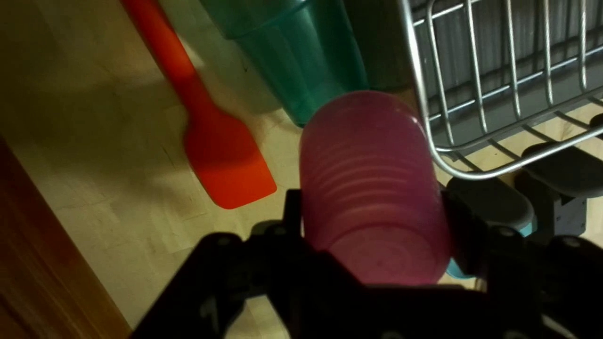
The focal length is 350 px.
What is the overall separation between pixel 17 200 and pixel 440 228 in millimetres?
301

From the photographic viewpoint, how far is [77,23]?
0.773ft

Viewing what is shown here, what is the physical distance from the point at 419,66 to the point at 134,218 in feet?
0.86

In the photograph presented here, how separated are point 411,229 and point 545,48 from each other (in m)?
0.27

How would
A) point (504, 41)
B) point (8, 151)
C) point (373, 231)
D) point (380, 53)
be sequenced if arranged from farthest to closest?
point (504, 41)
point (8, 151)
point (380, 53)
point (373, 231)

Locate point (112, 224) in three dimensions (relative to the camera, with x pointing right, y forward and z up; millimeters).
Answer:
(-166, 301, -48)

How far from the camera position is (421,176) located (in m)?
0.14

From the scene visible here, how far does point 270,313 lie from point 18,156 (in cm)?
27.5

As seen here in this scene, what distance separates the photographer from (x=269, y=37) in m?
0.20

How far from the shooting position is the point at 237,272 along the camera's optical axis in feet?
0.36

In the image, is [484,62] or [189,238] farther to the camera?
[189,238]

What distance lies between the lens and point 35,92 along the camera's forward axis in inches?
9.77

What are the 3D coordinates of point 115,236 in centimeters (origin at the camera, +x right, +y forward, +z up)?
(-16.6, 30.6, -5.8)

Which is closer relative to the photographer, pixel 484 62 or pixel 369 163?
pixel 369 163

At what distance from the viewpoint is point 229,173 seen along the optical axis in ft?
0.98

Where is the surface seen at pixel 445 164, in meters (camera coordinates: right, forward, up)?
(0.084, 0.205, 0.003)

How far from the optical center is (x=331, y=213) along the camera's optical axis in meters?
0.14

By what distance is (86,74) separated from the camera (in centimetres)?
25.0

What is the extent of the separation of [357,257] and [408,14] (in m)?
0.12

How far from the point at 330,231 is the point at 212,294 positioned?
56 mm

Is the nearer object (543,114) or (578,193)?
(578,193)

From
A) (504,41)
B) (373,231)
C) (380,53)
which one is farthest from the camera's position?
(504,41)

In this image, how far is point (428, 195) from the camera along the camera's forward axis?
0.460 ft
